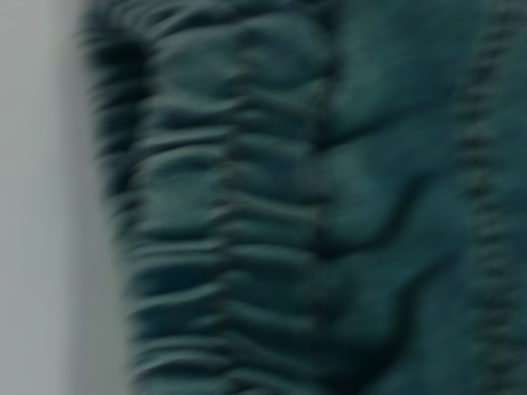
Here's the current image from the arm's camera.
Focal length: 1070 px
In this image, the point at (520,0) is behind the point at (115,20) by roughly 1.8 inches.
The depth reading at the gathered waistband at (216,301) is 7.9 inches.
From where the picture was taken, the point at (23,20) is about 8.5 inches away.
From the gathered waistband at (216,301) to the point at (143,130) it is 1.4 inches.
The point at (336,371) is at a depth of 8.4 inches.
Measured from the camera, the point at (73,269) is 8.1 inches away.
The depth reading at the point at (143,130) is 8.1 inches.
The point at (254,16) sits 8.4 inches from the camera.
